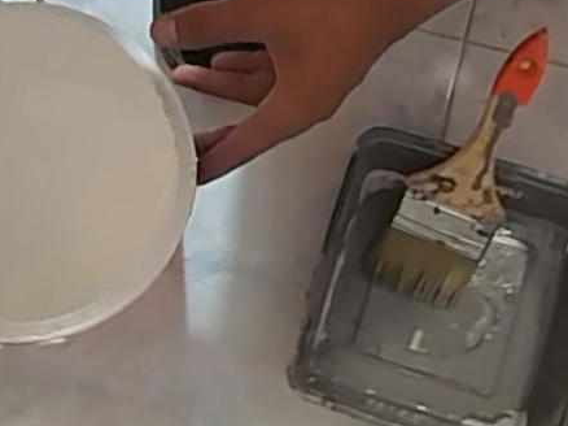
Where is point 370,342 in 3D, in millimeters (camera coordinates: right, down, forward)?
(65, 98, 600)

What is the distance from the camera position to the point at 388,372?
0.59m

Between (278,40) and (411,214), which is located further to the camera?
(411,214)

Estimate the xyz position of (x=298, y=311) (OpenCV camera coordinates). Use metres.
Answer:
(0.011, 0.075, 0.609)

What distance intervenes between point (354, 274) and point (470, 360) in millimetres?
108

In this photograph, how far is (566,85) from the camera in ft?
2.12

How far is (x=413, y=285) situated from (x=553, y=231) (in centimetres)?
11.8

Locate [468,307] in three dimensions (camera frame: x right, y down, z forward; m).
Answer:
(0.141, 0.072, 0.607)

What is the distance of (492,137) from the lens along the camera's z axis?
0.54 metres

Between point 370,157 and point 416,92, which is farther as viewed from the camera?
point 416,92

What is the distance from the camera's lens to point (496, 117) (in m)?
0.53

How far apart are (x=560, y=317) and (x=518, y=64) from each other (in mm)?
201

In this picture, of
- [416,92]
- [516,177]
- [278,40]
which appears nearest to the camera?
[278,40]

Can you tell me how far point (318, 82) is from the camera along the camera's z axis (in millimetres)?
412

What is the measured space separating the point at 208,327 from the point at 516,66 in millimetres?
292

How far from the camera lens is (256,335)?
0.60 metres

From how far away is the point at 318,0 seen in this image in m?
0.40

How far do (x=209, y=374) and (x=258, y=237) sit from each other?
111 millimetres

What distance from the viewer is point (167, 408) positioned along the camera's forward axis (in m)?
0.60

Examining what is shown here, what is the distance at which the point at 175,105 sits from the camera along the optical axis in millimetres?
449

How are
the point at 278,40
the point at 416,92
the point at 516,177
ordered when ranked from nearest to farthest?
1. the point at 278,40
2. the point at 516,177
3. the point at 416,92

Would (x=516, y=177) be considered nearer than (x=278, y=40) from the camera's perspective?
No

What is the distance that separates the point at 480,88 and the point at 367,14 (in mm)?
268
